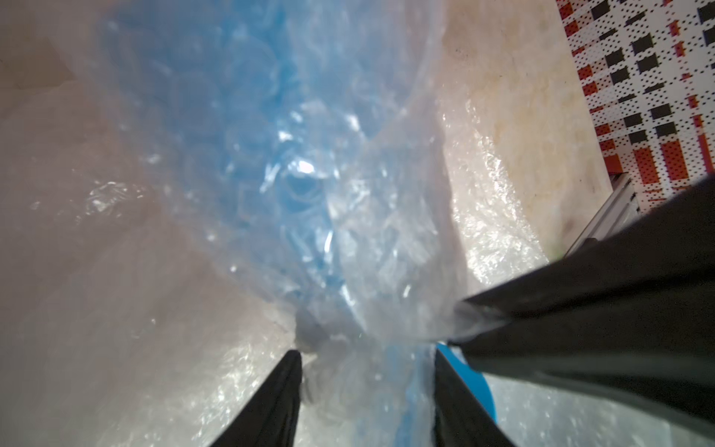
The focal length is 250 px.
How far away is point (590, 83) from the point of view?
47.6 centimetres

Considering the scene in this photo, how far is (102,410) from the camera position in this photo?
13.3 centimetres

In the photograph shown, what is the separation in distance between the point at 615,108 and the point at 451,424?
2.125 feet

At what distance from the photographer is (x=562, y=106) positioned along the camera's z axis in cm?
39.6

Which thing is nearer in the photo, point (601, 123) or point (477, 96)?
point (477, 96)

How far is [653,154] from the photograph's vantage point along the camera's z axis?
1.492ft

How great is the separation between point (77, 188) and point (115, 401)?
0.108 m

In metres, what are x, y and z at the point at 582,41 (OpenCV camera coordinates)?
(0.407, -0.309, 0.460)

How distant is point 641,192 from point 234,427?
2.380 ft

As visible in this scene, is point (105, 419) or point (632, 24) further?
point (632, 24)

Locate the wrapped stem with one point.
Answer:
(416, 387)

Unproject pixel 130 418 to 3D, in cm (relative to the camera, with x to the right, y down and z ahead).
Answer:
(-12.7, 10.1, 13.7)

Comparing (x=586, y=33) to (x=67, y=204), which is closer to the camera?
(x=67, y=204)

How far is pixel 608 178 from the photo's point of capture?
45.2 cm

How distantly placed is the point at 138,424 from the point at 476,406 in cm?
18.0

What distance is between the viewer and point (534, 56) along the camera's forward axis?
14.55 inches

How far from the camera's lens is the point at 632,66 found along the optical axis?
16.74 inches

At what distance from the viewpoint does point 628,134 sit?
1.533ft
